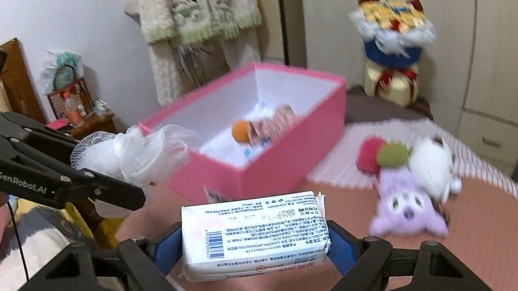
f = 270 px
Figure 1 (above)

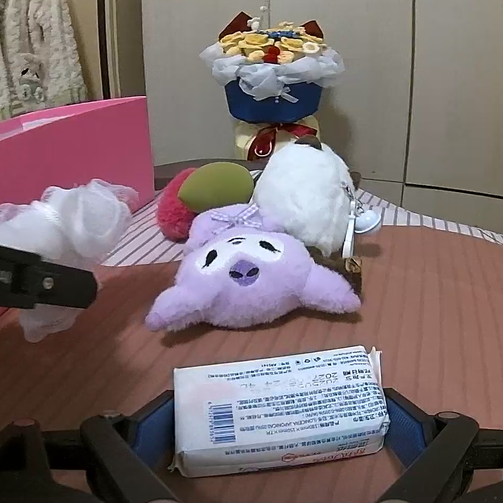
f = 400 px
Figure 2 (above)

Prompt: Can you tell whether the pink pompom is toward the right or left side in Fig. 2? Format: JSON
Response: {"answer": "left"}

